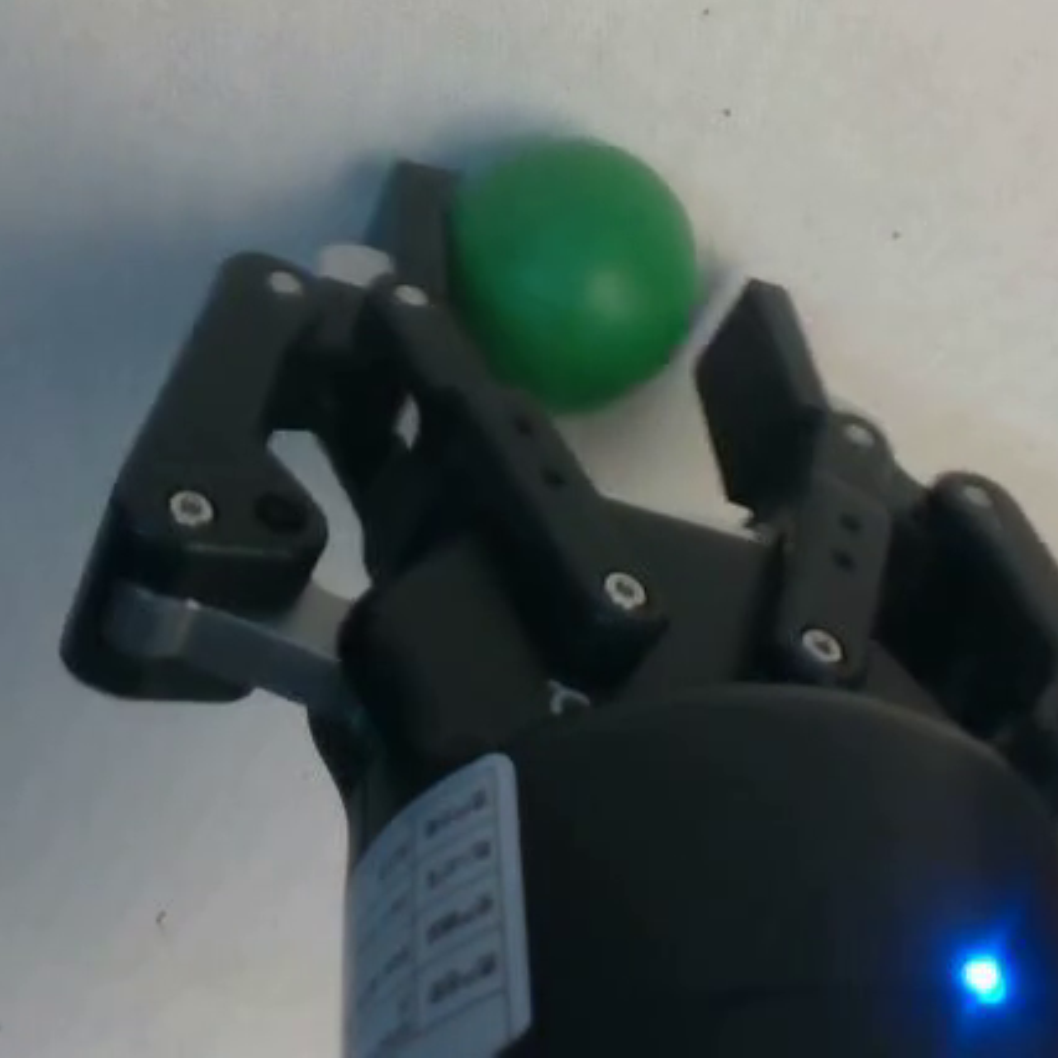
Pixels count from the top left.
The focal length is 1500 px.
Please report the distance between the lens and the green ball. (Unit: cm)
21.8 cm
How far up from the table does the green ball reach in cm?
4.4 cm
